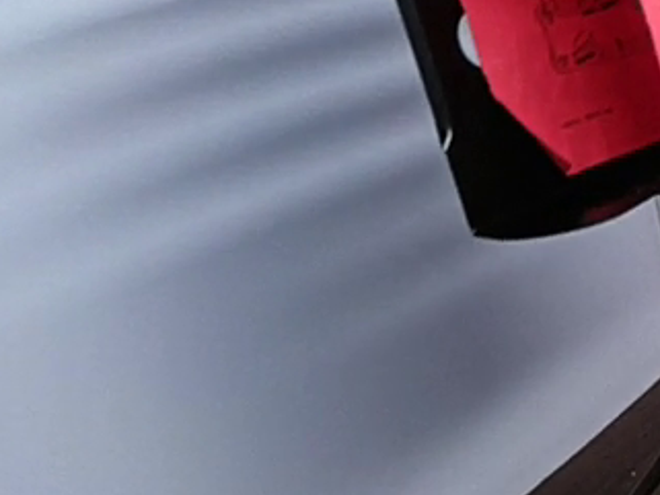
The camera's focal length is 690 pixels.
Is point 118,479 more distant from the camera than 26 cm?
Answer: yes
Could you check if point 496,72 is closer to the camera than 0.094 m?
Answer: no
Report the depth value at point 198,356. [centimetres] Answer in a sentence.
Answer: The distance from the camera to point 198,356 is 59.8 cm.
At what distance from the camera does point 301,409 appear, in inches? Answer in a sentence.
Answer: Point 301,409 has a depth from the camera of 25.3 in.
